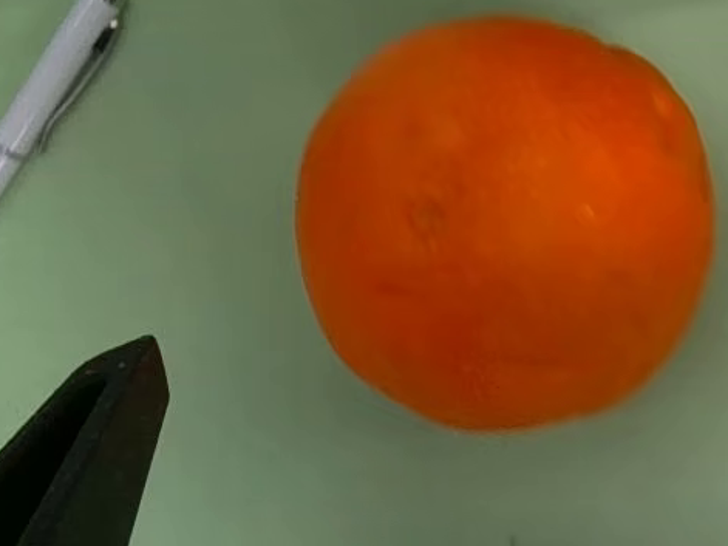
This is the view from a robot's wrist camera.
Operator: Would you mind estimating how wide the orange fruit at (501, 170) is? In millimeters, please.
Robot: Around 68 mm across.
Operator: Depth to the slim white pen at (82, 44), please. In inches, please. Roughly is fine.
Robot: About 9 in from the camera.
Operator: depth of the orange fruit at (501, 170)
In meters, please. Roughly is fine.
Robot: Close to 0.15 m.
